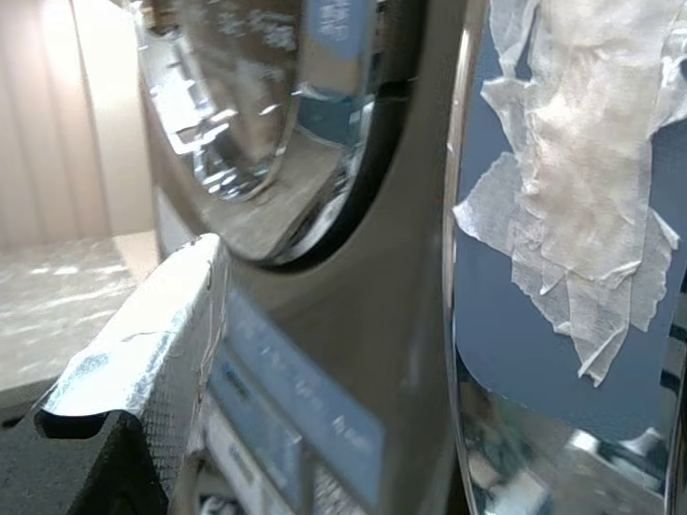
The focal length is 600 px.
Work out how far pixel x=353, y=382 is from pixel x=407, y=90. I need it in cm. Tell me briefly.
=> Straight line: 23.3 centimetres.
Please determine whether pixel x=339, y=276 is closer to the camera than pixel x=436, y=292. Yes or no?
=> no
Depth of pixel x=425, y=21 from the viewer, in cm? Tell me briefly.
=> Roughly 34.2 centimetres.
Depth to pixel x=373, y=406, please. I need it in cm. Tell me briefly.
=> 47.2 centimetres, roughly.
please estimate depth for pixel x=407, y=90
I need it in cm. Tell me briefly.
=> Looks like 36.8 centimetres.
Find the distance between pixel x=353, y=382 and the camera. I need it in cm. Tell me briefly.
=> 48.4 centimetres from the camera.
